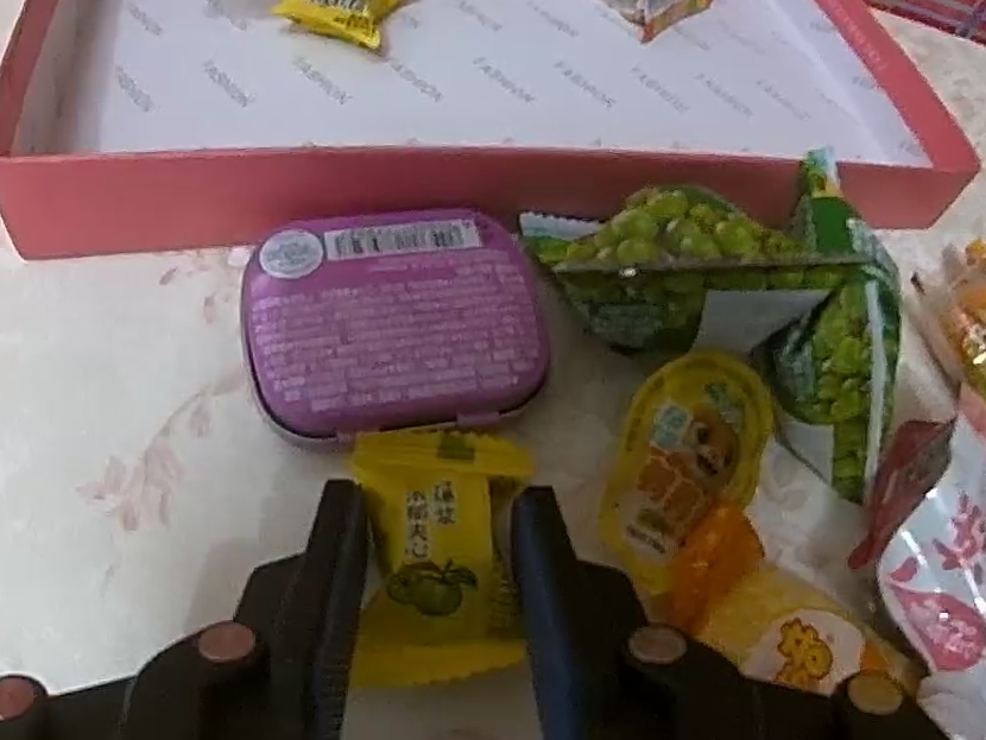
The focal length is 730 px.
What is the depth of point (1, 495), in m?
0.12
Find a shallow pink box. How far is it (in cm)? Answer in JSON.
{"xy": [153, 114], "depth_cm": 17.9}
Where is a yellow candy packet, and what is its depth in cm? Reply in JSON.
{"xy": [437, 489], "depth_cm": 11.7}
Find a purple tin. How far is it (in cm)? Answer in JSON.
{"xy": [378, 317], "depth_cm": 13.6}
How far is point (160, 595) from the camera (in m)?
0.12
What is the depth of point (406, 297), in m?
0.14
